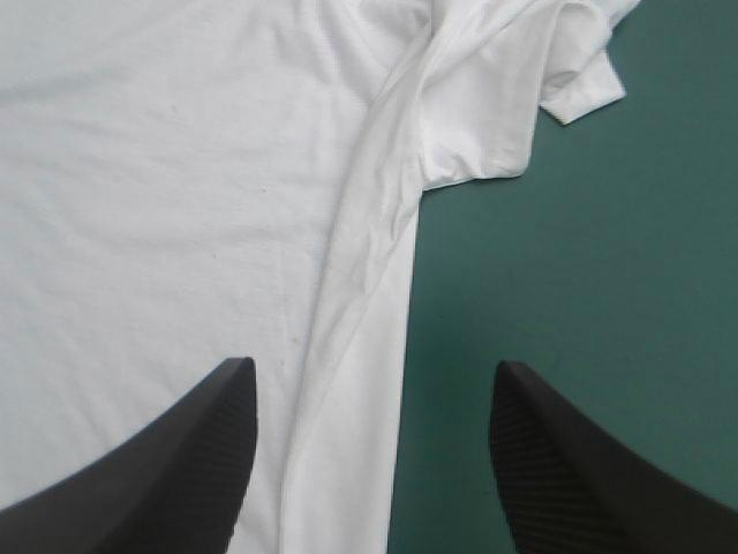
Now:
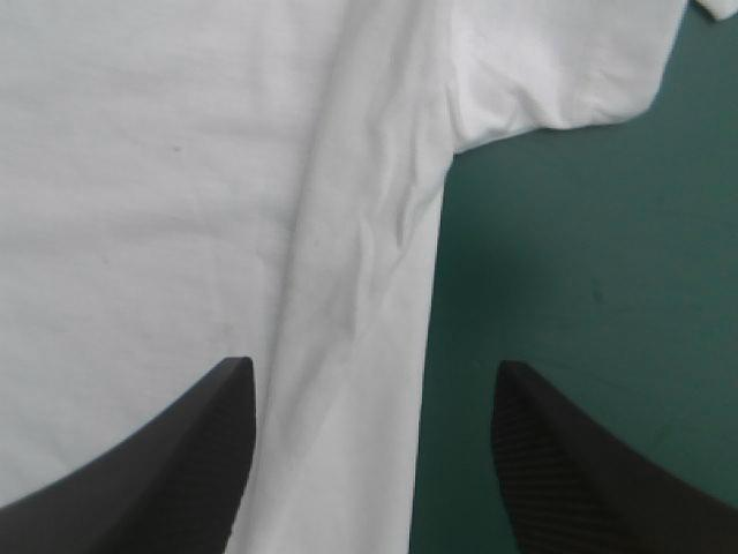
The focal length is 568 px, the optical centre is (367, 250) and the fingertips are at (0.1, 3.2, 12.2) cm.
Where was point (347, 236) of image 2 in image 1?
[361, 235]
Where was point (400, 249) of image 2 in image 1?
[393, 242]
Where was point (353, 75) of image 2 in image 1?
[367, 148]
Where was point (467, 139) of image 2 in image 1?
[430, 181]
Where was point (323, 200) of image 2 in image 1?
[348, 214]
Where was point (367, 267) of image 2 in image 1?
[373, 253]
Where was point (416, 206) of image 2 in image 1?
[402, 216]
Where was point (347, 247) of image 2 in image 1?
[362, 241]
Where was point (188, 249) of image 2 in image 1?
[265, 249]
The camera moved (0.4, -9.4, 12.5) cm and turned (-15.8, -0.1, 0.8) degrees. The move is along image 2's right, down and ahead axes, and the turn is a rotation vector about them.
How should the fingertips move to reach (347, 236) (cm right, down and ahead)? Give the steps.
Match in image 1: (361, 235)
Lens distortion: small
With the camera's turn undone = (361, 235) rotated by (15.8, 0.1, -0.8) degrees = (360, 73)
Shift in y = 73 - 236 = -163 px
Pixels from centre = 73 - 250 = -177 px
Depth = (focal length * move down - pixels from centre * move ahead) / shift = (568 * (-9.4) - (-177) * 12.5) / (-163) = (-5339.2 - (-2212.5)) / (-163) = -3126.7 / (-163) = 19.2 cm
Right of the camera = (x - centre x) * depth / focal length = (347 - 367) * 19.2 / 568 = -0.7 cm
Down from the camera = (y - centre y) * depth / focal length = (236 - 250) * 19.2 / 568 = -0.5 cm
Offset = (right, down, depth) - fingertips = (-0.7, -0.5, 19.2) - (0.1, 3.2, 12.2) = (-0.8, -3.7, 7.0) cm
Between the fingers? no
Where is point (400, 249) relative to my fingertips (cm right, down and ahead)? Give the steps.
Match in image 1: (393, 242)
Lens distortion: small
With the camera's turn undone = (393, 242) rotated by (15.8, 0.1, -0.8) degrees = (394, 80)
Shift in y = 80 - 249 = -169 px
Pixels from centre = 80 - 250 = -170 px
Depth = (focal length * move down - pixels from centre * move ahead) / shift = (568 * (-9.4) - (-170) * 12.5) / (-169) = (-5339.2 - (-2125)) / (-169) = -3214.2 / (-169) = 19.0 cm
Right of the camera = (x - centre x) * depth / focal length = (400 - 367) * 19.0 / 568 = 1.1 cm
Down from the camera = (y - centre y) * depth / focal length = (249 - 250) * 19.0 / 568 = 0.0 cm
Offset = (right, down, depth) - fingertips = (1.1, 0.0, 19.0) - (0.1, 3.2, 12.2) = (1.0, -3.2, 6.8) cm
Between the fingers? no
